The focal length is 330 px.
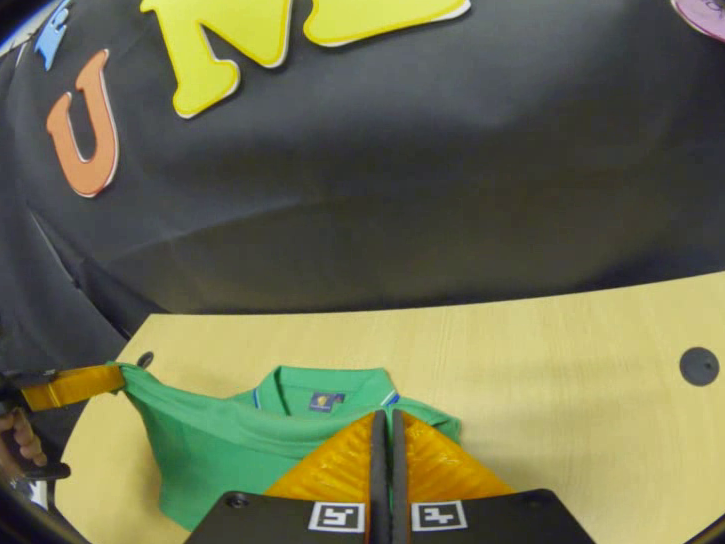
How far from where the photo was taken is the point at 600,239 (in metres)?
0.28

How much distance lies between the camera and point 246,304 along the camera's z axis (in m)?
0.52

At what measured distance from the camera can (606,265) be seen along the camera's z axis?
0.30 meters

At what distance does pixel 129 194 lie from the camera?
0.41 meters

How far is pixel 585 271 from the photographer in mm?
313

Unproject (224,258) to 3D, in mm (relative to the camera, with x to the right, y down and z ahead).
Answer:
(-205, -23, 450)

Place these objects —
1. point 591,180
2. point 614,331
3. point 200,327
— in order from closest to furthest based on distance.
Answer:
point 591,180, point 614,331, point 200,327

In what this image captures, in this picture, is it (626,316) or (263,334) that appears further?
(263,334)

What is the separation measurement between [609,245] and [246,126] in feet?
1.39

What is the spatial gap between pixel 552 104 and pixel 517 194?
10.5 centimetres

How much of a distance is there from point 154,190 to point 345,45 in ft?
1.15

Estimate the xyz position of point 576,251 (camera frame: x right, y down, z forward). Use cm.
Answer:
(23.3, -2.6, 29.9)

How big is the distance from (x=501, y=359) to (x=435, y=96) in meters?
0.29

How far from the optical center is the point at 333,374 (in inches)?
13.80

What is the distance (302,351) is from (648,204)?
45.8 cm

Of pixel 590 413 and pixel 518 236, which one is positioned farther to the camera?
pixel 518 236

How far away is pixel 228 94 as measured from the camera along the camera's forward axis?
0.933 ft

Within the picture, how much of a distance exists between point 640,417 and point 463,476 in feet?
0.79

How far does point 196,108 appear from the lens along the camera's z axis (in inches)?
11.99

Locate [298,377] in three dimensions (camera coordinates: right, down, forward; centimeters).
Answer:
(-7.8, 14.2, 36.5)

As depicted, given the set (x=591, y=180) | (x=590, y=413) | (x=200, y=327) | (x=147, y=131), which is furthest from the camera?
(x=200, y=327)

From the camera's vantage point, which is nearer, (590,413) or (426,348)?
(590,413)

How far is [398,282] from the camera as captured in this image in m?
0.40
